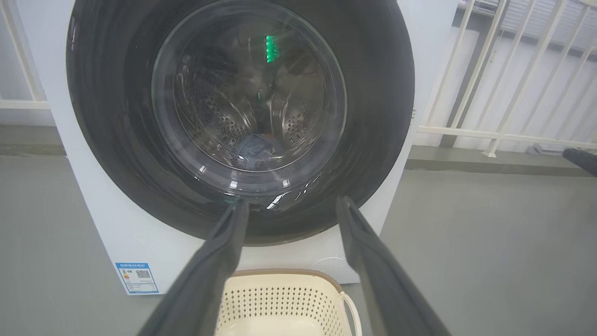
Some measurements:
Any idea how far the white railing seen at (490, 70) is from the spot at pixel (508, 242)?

91.4 centimetres

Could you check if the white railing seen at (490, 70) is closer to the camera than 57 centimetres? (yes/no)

no

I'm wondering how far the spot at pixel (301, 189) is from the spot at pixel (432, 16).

33.7 centimetres

